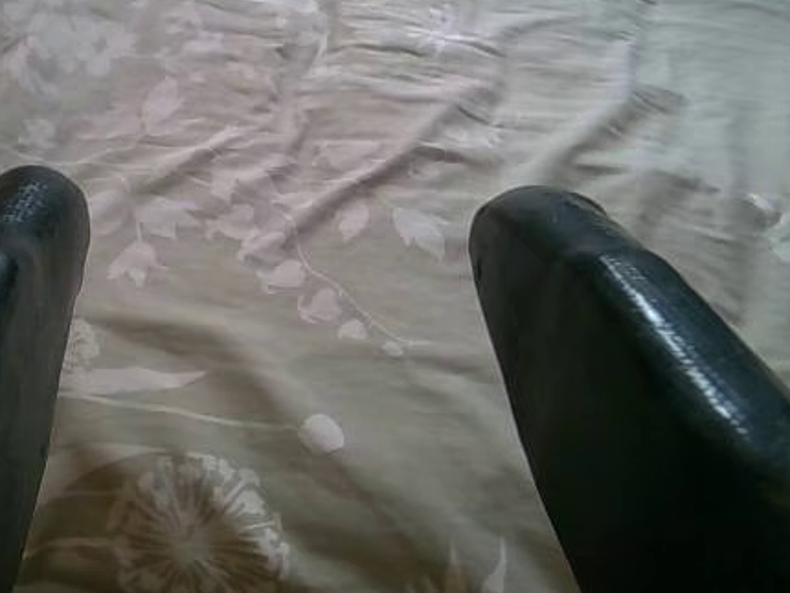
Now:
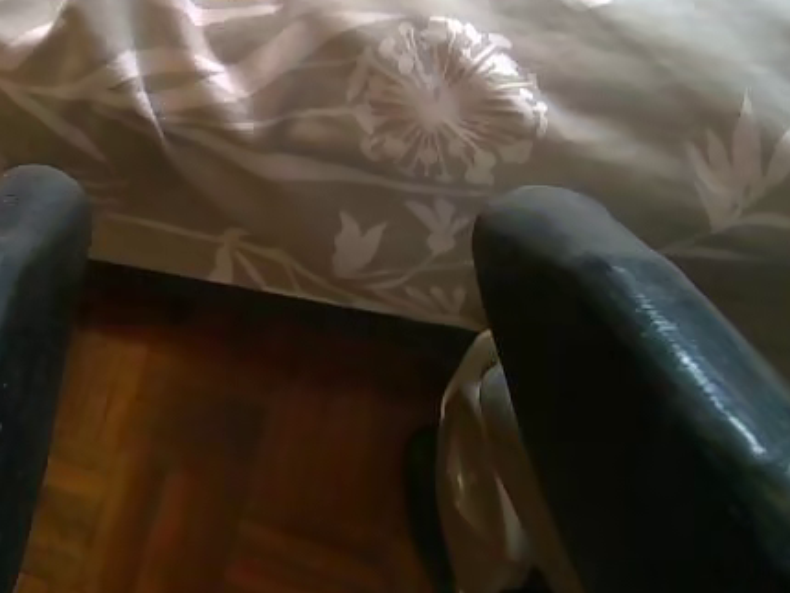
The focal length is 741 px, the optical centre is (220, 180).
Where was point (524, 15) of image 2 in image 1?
[271, 452]
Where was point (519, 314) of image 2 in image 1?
on the gripper
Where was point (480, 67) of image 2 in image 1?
[230, 506]
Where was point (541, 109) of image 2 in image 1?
[283, 551]
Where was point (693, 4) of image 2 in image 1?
[409, 452]
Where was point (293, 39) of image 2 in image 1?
[58, 468]
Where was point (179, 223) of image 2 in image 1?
out of view
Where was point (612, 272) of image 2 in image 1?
on the gripper
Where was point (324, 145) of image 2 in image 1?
[81, 575]
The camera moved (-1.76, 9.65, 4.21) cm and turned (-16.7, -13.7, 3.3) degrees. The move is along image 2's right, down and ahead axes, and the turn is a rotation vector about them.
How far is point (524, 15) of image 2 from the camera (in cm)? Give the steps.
In image 1: (271, 452)
Lens distortion: small
Without the rotation = (271, 452) rotated by (16.7, 13.7, -3.3) degrees = (457, 223)
Disparity in y = 223 − 15 = 208 px
Pixels from centre = 223 − 180 = 43 px
Depth = (focal length × move down − pixels from centre × move ahead) / disparity = (741 × 9.65 − 43 × 4.21) / 208 = (7150.65 − 181.03) / 208 = 6969.62 / 208 = 33.5 cm
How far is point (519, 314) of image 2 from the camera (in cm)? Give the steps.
In image 1: it moves with the camera, so can't triangulate
Estimated depth ≈ 9.0 cm
